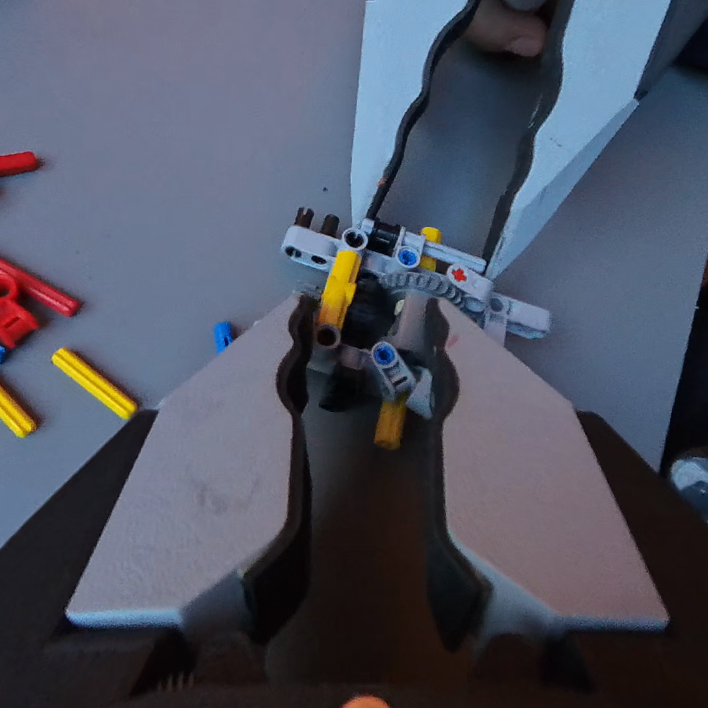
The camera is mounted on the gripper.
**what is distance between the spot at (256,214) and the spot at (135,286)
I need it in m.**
0.044

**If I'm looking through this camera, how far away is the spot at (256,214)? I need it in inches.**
6.8

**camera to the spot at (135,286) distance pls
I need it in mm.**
153

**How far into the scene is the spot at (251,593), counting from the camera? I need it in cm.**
6.9

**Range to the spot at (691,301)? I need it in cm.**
23.6

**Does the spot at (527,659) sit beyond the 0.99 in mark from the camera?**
yes

